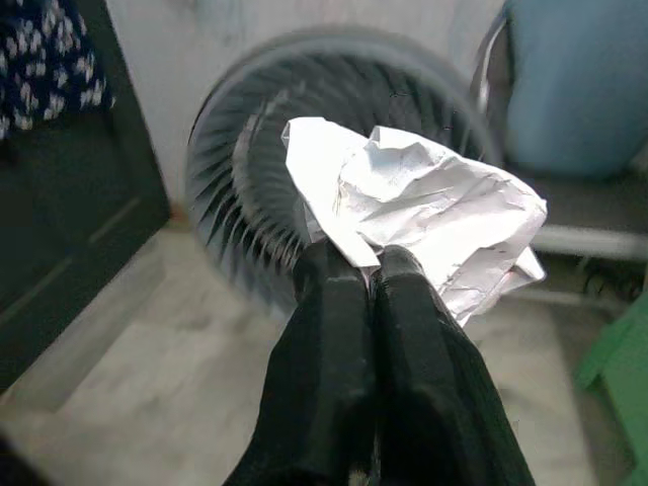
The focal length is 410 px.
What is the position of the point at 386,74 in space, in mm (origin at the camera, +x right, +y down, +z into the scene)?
(43, -113, 280)

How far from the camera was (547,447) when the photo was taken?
0.82 metres

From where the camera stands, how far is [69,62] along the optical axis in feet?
3.00

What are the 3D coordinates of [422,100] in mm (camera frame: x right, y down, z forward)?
(69, -97, 285)

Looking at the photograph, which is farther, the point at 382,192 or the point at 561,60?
the point at 561,60

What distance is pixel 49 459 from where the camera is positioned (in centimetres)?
83.0

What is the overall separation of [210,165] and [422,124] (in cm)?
16.5

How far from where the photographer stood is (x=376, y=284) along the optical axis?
0.253ft

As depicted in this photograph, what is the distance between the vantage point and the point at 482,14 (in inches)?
35.37

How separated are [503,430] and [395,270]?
0.03m

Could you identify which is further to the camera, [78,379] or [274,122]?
[78,379]

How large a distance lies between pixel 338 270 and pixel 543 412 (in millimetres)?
973

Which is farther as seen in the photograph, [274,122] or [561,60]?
[561,60]

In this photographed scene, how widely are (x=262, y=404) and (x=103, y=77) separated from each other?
112.0 cm

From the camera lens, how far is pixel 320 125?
111 millimetres

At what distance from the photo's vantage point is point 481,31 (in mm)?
918

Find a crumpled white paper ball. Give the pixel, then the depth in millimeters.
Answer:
(426, 208), 110 millimeters

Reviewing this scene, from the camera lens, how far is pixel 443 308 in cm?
7.1
